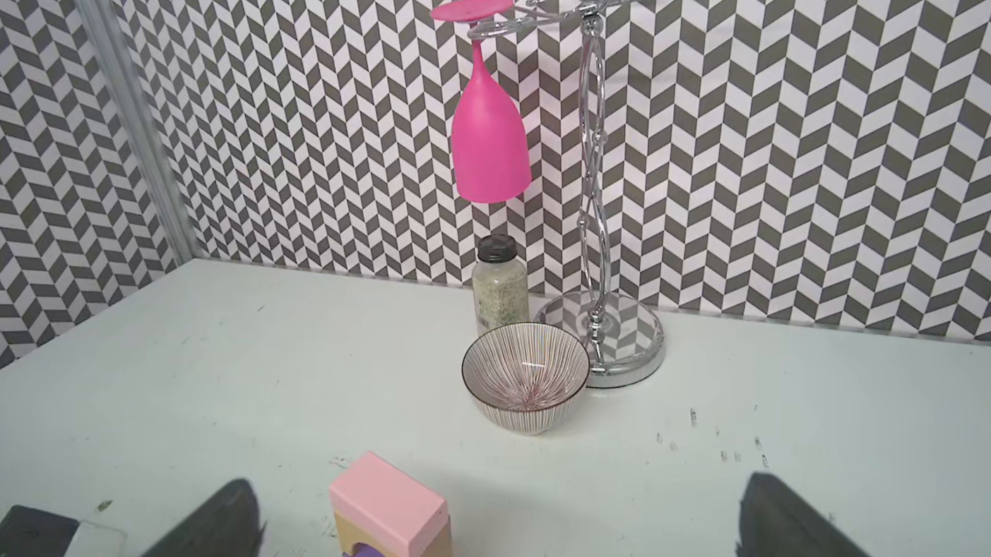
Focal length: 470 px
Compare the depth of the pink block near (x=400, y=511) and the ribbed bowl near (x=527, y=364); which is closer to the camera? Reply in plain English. In the depth comparison of the pink block near (x=400, y=511) and the ribbed bowl near (x=527, y=364), the closer one is the pink block.
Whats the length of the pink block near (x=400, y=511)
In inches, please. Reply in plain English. From one end to the other, the pink block near (x=400, y=511) is roughly 2.4in.
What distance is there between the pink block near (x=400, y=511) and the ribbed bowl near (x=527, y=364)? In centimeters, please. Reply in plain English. The distance separating the pink block near (x=400, y=511) and the ribbed bowl near (x=527, y=364) is roughly 23.5cm.
